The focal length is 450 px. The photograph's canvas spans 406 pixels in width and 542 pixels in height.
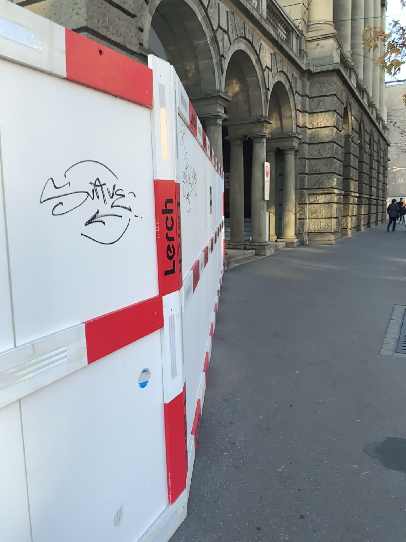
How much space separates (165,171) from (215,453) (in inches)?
68.6

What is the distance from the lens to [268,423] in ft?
10.2

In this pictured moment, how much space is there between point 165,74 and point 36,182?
885 mm

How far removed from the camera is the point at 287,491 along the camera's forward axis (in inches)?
94.1

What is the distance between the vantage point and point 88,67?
1.50 meters

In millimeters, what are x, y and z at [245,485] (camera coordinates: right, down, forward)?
(234, 1191, 2449)

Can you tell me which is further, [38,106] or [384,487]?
[384,487]

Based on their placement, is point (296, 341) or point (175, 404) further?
point (296, 341)

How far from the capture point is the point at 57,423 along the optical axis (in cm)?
145

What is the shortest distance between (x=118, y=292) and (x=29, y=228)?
0.48m

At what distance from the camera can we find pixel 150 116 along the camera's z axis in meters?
1.84

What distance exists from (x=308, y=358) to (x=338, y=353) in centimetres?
33

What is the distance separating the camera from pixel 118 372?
5.70 ft

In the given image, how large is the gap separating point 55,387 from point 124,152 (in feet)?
2.90

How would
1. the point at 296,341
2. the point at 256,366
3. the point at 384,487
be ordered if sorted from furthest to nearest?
the point at 296,341, the point at 256,366, the point at 384,487

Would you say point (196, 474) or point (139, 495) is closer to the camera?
point (139, 495)

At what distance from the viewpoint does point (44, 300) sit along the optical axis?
4.51ft

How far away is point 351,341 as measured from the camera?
4.81 meters

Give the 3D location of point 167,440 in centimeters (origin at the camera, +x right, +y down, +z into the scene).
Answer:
(-16, 80, 207)

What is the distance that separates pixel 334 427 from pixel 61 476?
6.94 ft

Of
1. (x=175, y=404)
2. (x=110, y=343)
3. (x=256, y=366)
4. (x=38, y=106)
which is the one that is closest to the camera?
(x=38, y=106)

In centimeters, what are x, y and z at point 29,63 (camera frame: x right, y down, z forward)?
(-49, -57, 129)

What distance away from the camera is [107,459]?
1.70m
